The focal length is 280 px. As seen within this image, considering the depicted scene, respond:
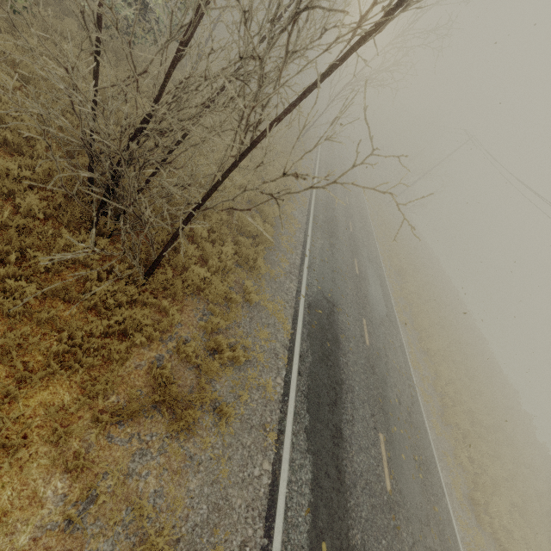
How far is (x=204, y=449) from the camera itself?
5219 millimetres

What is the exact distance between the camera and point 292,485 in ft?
19.0

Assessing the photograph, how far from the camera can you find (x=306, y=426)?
22.7 feet

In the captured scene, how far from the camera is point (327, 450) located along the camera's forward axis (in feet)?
22.6

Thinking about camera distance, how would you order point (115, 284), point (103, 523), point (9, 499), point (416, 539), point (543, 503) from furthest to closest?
point (543, 503)
point (416, 539)
point (115, 284)
point (103, 523)
point (9, 499)

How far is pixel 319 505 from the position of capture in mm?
5926

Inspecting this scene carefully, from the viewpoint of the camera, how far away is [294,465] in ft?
20.0

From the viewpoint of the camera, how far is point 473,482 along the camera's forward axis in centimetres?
1143

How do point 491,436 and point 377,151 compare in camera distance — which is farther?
point 377,151

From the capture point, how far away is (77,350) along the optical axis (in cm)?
491

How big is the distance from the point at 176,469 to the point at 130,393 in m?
1.57

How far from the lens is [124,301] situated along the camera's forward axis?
5664 mm

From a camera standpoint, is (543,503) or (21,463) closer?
(21,463)

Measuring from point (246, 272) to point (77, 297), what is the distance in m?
4.81

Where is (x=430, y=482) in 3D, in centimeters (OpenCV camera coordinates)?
(513, 684, 910)

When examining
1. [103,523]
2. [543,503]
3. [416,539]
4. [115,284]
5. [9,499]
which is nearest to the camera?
[9,499]

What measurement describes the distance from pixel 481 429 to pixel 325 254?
41.8 feet

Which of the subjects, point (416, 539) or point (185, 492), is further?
point (416, 539)

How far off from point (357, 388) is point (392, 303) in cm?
904

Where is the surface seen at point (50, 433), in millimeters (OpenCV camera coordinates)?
(-3349, 2350, 4098)

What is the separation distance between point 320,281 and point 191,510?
8.82m
